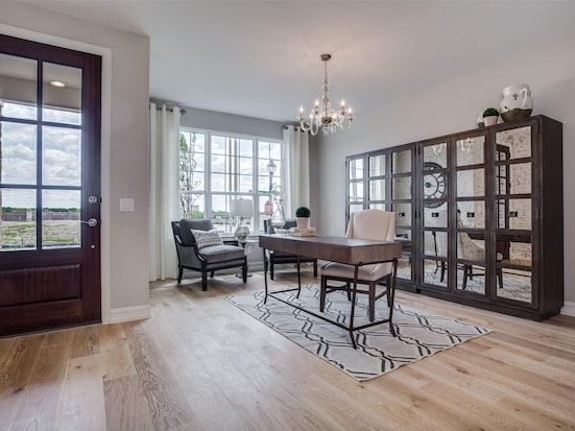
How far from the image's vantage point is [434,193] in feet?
12.5

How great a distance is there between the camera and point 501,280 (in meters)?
3.15

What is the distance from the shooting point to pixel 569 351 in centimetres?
226

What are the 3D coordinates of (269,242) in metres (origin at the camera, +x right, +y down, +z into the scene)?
(-0.18, 0.28, 3.43)

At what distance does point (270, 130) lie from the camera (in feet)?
20.0

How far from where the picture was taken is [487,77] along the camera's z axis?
3666 millimetres

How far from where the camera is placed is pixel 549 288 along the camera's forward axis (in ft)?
9.57

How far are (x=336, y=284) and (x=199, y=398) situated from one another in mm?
2865

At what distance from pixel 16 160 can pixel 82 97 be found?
0.74 meters

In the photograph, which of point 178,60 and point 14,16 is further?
point 178,60

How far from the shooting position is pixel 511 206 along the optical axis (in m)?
3.08

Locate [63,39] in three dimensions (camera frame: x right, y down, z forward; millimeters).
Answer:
(-1910, -1507, 2893)

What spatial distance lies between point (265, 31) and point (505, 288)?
11.1 ft

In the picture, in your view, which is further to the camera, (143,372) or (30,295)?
(30,295)

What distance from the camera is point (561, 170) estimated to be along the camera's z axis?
306 cm

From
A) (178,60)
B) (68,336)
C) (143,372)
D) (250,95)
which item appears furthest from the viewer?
(250,95)

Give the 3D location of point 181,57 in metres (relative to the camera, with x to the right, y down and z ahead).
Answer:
(-1.17, -1.74, 3.67)

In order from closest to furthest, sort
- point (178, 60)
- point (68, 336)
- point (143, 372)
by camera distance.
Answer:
point (143, 372)
point (68, 336)
point (178, 60)

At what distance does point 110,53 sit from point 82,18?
12.7 inches

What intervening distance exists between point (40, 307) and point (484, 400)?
3.29 metres

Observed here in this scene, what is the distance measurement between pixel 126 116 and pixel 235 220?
2.95m

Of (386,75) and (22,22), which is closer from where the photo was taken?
(22,22)

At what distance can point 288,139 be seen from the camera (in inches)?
240
